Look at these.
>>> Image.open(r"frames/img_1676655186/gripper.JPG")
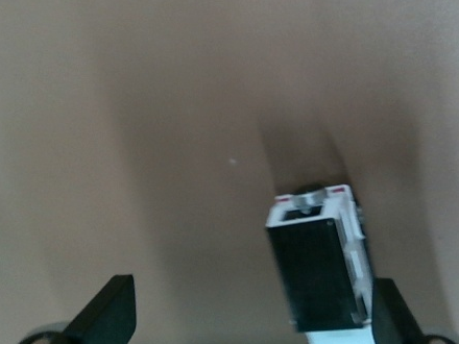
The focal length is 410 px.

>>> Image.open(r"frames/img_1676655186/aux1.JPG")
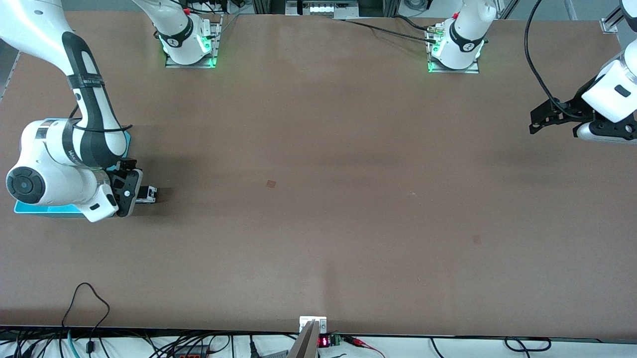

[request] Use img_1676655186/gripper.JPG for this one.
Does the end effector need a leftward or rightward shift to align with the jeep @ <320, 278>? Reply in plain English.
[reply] I'm going with right.
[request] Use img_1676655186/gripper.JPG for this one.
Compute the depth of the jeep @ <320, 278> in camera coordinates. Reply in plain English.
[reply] Looks like 23 centimetres.
